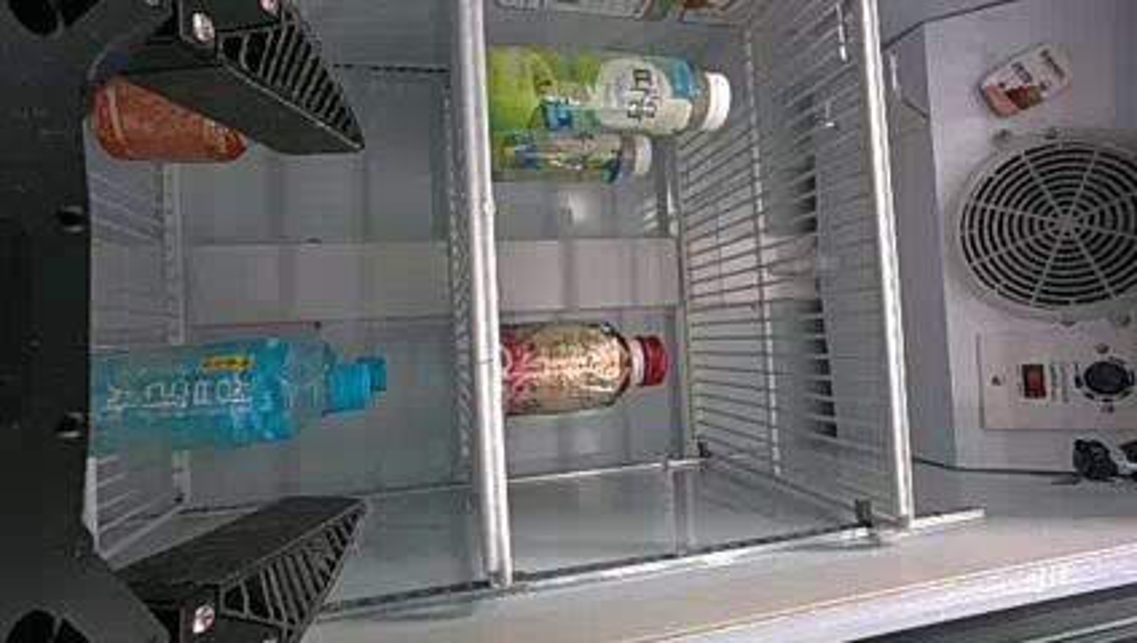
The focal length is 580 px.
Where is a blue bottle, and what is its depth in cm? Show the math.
Location: (215, 395)
Edges: (233, 344), (242, 446)
Size in pixels = sqrt((242 - 233)^2 + (446 - 344)^2) = 102 px
Actual size: about 6.0 cm
Distance = focal length * actual size / size in pixels = 580 * 6.0 / 102 = 34.1 cm
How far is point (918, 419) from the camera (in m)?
0.633
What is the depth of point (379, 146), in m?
0.667
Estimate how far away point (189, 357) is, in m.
0.338
